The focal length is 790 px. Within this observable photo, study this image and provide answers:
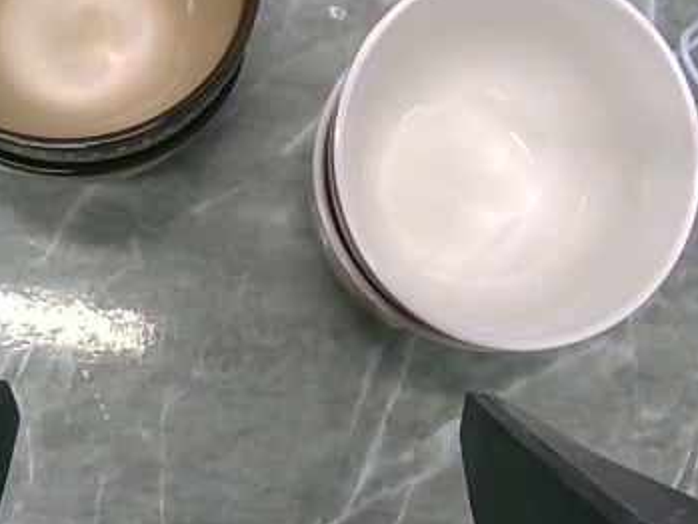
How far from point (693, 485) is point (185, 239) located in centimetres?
23.5

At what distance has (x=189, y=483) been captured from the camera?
0.28 metres

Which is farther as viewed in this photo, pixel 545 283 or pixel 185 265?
pixel 185 265

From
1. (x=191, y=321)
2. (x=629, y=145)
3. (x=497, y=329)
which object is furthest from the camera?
(x=191, y=321)

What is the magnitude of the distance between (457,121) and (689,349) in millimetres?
152

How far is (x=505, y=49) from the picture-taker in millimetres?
268

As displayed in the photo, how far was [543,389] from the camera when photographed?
32.7cm

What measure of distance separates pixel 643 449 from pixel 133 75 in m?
0.25

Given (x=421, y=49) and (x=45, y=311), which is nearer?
(x=421, y=49)

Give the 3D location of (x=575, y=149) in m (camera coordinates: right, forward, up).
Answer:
(0.078, 0.284, 0.039)

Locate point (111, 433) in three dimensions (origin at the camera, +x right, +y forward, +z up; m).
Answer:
(-0.087, 0.275, -0.062)

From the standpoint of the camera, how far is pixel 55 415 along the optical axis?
0.27 meters

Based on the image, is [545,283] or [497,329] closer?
[497,329]

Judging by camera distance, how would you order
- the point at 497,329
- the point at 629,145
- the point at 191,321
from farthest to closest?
the point at 191,321 → the point at 629,145 → the point at 497,329

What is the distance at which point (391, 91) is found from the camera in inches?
10.27

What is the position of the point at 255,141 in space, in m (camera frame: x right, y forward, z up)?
(-0.038, 0.313, 0.048)

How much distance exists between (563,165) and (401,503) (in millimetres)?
139

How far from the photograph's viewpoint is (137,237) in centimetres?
29.2

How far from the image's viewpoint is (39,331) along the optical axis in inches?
10.82

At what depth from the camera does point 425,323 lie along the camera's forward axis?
0.24m

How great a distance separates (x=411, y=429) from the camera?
1.010ft

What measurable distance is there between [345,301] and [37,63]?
0.467 feet

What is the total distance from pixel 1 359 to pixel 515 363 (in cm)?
20.1
